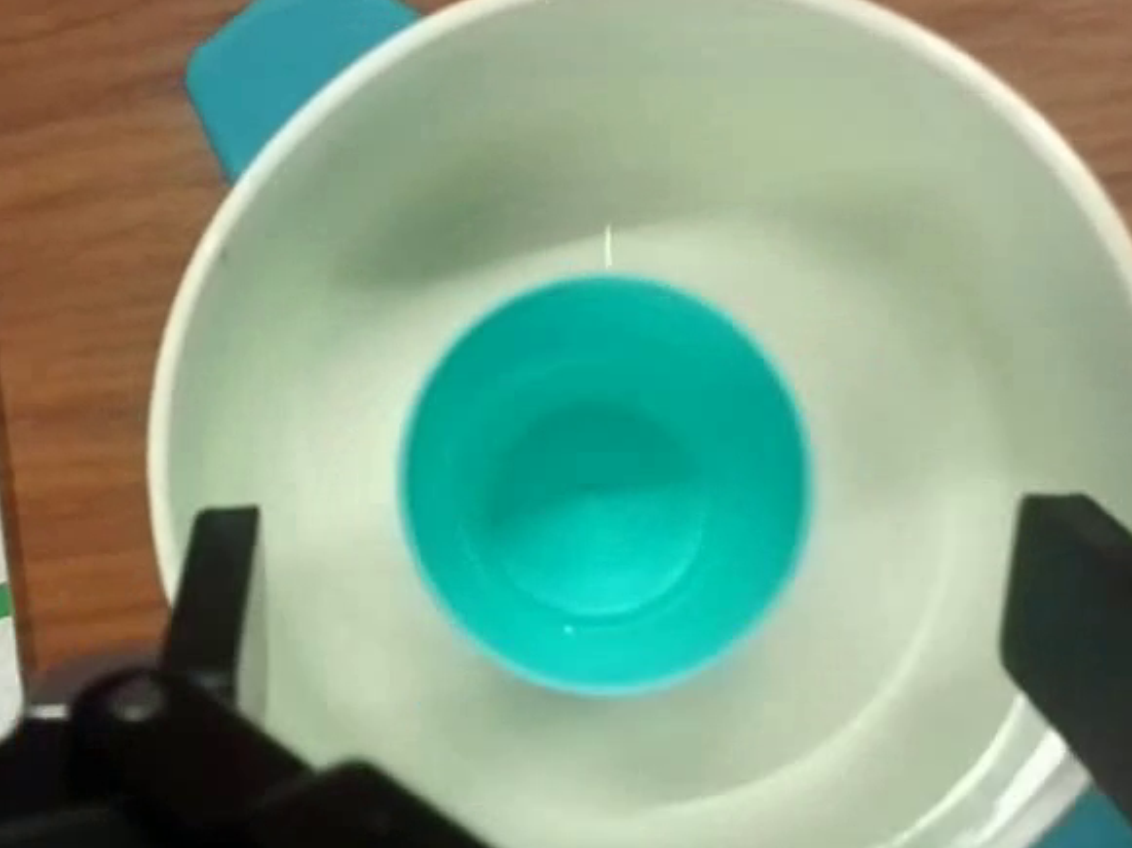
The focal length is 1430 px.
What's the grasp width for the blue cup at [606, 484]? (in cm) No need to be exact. 6 centimetres
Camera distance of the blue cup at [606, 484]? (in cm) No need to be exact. 22 centimetres
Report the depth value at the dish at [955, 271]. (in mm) 200 millimetres
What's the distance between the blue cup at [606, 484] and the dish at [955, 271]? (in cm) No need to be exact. 6 centimetres
